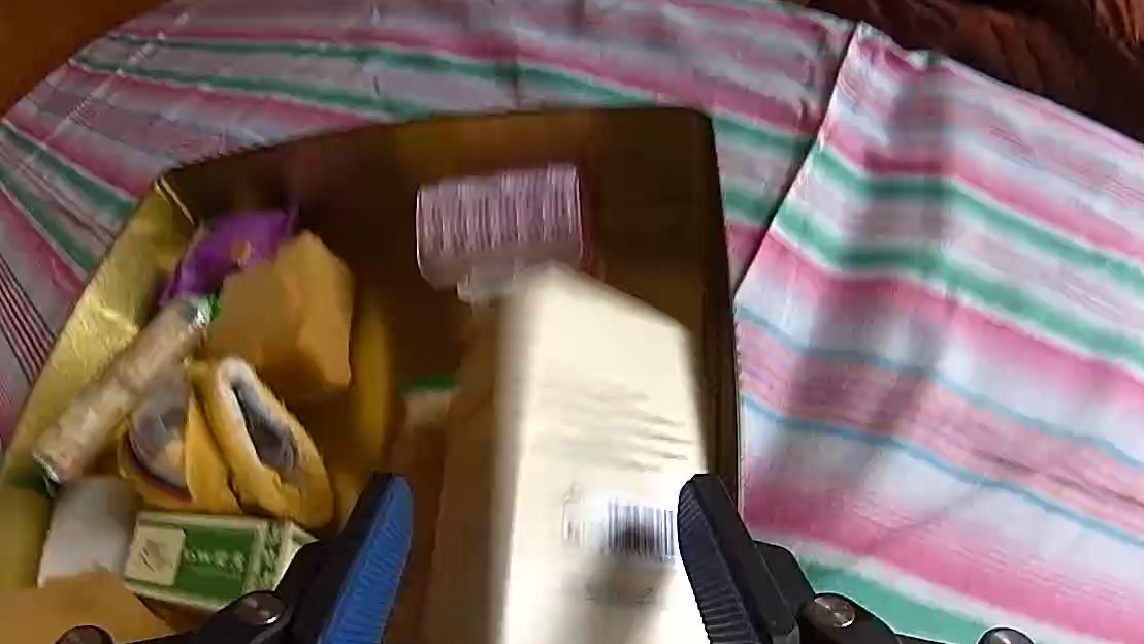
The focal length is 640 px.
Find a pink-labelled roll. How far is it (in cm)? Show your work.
Position in the image: (501, 215)
Opposite edges: (416, 246), (584, 222)
Size in the image = √((584 - 416)² + (246 - 222)²) = 170 px
Physical size ≈ 6.4 cm
Depth = focal length · physical size / size in the image = 640 · 6.4 / 170 = 24.1 cm
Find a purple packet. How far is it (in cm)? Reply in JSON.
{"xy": [231, 244], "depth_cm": 26.3}
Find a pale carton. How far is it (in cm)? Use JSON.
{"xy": [597, 476], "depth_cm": 12.7}
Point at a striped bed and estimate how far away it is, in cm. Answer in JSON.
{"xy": [1061, 321], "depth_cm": 19.2}
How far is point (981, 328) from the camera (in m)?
0.198
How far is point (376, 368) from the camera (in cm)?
24.1
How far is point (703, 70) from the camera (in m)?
0.310
